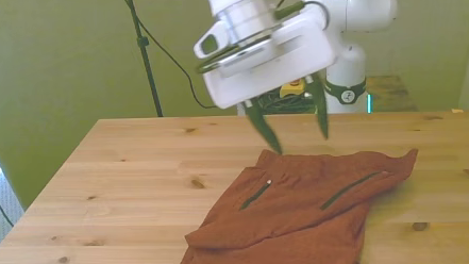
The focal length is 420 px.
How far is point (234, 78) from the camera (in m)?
0.620
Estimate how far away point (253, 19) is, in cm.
56.0
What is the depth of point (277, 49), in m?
0.588
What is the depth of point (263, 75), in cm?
60.5
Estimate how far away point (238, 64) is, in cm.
61.3
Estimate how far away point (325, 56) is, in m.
0.568
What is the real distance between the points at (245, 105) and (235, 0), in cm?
15.6
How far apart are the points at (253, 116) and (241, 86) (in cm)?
5.0
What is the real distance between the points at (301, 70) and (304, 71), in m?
0.005
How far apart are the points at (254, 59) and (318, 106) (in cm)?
11.4
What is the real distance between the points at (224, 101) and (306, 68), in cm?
13.9
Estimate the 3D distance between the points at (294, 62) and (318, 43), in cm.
4.4
